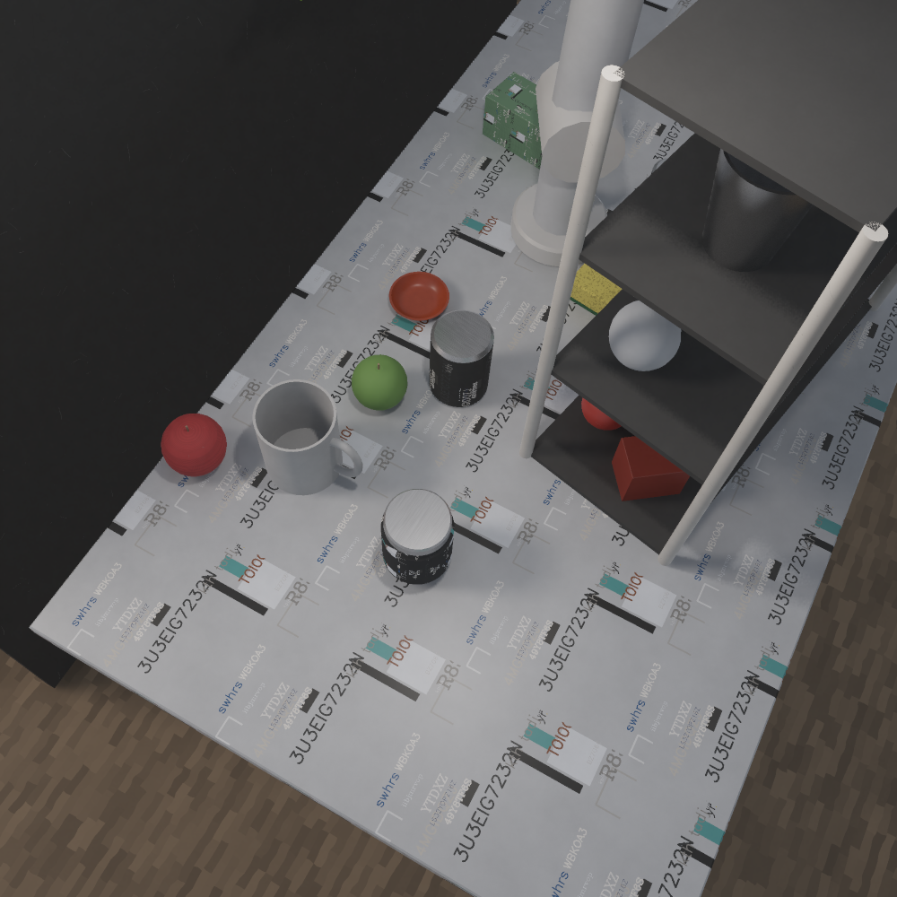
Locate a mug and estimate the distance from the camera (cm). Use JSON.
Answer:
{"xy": [300, 427], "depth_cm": 116.8}

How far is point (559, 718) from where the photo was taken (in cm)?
102.2

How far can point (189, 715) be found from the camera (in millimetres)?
1010

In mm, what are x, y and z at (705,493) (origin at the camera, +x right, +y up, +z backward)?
(251, -44, -939)

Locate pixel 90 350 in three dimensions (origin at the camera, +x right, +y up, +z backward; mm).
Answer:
(-533, 146, -1431)

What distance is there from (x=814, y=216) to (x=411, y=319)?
53.5cm

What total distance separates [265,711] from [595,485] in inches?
17.90

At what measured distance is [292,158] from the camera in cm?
172.7

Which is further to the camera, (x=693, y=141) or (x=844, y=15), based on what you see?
(x=693, y=141)

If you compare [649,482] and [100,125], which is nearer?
[649,482]

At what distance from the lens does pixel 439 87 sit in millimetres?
2199

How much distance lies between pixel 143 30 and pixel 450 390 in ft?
1.99

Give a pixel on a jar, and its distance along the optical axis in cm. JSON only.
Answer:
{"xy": [417, 536], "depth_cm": 100.7}

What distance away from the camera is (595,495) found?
1138 millimetres

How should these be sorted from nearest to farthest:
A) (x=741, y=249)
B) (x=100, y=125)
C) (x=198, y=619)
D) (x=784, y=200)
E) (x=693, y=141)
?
1. (x=784, y=200)
2. (x=741, y=249)
3. (x=693, y=141)
4. (x=198, y=619)
5. (x=100, y=125)

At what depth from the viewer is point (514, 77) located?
4.492ft

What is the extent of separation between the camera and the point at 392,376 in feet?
3.75

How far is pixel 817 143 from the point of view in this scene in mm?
641

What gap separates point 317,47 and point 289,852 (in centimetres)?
139.8
